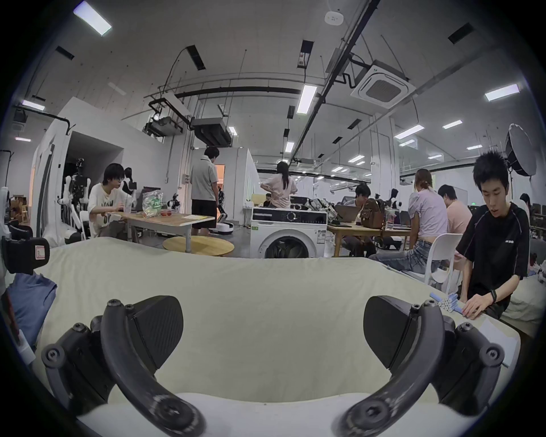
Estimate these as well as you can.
Is pixel x=241, y=283 or pixel x=239, y=125 the nearer one?
pixel x=241, y=283
Which one's nearer, pixel x=275, y=150 or pixel x=154, y=127?
pixel x=154, y=127
Which is closer to the camera if you compare pixel x=327, y=345 and pixel x=210, y=287?
pixel x=327, y=345
Pixel x=210, y=287 from pixel x=239, y=125, distance? Use inches. A rough figure will do.
319
Tell me how far into the scene pixel x=288, y=327 sits, measured from the camera. Use inches. A rough figure will do.
13
